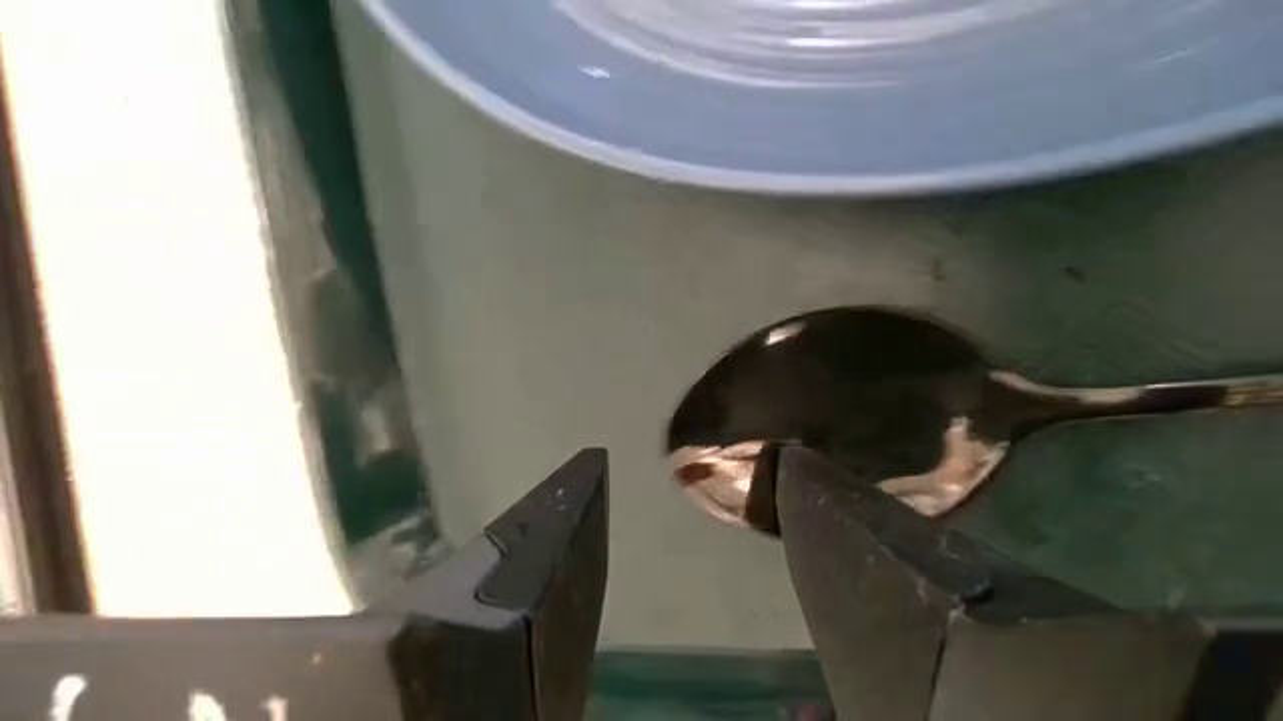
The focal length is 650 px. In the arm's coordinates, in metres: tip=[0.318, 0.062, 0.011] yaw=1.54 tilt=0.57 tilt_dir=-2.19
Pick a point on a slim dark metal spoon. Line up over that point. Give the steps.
Slim dark metal spoon: pixel (863, 409)
Spot straight below the gripper: (749, 458)
Gap right in the image ≈ 0.022 m
Gap up in the image ≈ 0.011 m
Image right, in the arm's axes = (cos(yaw), sin(yaw)) = (cos(1.54), sin(1.54)) = (0.031, 1.000)
Image up, in the arm's axes = (-sin(yaw), cos(yaw)) = (-1.000, 0.031)
Move = gap right × image right + gap up × image up = 0.022 × (0.031, 1.000) + 0.011 × (-1.000, 0.031) = (-0.010, 0.022) m
New position = tip + move = (0.318, 0.062) + (-0.010, 0.022) = (0.308, 0.084) m
Length of the move = √((-0.010)² + 0.022²) = 0.024 m
Lined up to begin with (within 0.02 m)? 0.024 ≥ 0.02, so no
